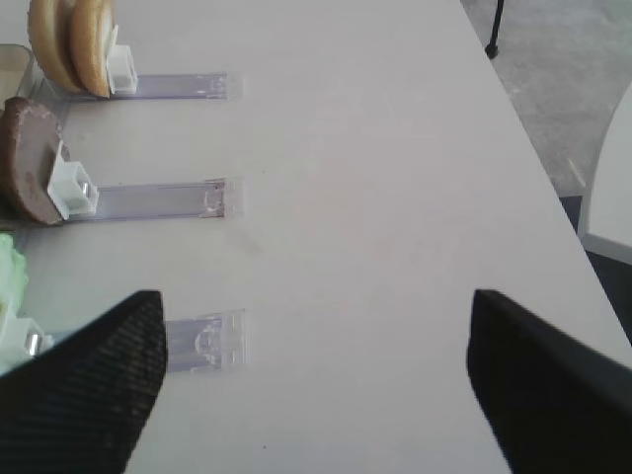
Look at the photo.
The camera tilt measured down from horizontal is 55 degrees.
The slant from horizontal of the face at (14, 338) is 45 degrees.
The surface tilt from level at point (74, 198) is 89 degrees.
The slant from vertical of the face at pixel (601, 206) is 80 degrees.
